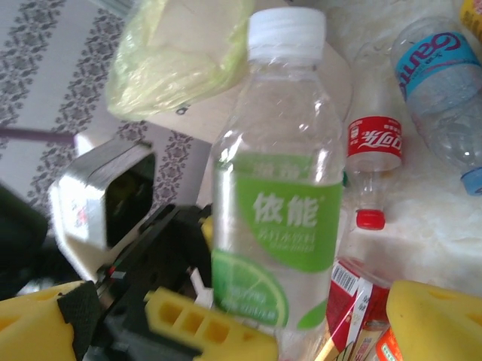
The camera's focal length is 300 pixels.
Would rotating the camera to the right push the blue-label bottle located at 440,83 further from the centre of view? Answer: no
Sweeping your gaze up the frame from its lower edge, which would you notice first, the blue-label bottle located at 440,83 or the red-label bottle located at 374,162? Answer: the red-label bottle
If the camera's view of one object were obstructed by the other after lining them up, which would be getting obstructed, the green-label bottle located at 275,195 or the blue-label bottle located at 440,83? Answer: the blue-label bottle
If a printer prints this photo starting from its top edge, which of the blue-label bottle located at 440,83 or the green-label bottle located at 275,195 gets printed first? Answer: the blue-label bottle
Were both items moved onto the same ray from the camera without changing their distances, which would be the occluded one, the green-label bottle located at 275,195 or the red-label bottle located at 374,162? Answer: the red-label bottle
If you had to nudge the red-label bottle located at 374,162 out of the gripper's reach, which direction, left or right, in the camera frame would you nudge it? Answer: right
